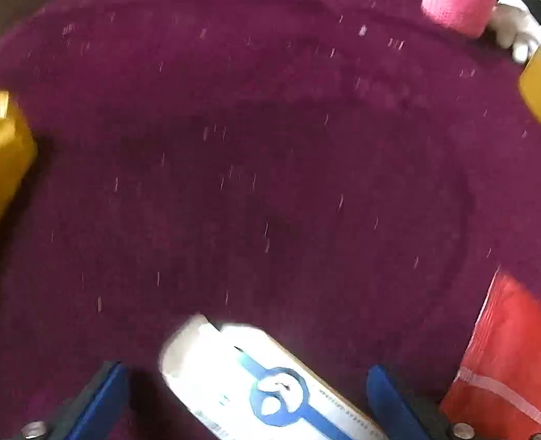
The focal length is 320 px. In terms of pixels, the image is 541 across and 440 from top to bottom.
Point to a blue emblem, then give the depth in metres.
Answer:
(267, 406), 0.111 metres

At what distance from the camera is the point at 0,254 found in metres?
0.141

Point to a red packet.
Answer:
[531, 362]

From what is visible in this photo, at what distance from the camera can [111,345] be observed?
121 mm

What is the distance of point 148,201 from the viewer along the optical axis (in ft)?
0.513

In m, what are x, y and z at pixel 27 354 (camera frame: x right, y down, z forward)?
(-0.123, 0.063, 0.115)

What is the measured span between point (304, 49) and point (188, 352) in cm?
22.7

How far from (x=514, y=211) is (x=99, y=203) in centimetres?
25.2

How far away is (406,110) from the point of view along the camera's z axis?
7.75 inches

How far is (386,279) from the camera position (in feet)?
0.456

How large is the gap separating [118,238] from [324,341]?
4.32 inches

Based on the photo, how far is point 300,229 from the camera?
5.90 inches

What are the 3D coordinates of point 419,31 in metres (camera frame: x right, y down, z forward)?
(0.155, -0.202, 0.264)

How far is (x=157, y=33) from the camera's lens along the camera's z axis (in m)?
0.246

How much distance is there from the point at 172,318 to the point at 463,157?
0.650 ft

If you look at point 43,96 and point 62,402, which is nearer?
point 62,402

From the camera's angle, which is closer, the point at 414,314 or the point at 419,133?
the point at 414,314

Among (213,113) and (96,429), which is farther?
(213,113)

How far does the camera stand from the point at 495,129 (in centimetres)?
19.9
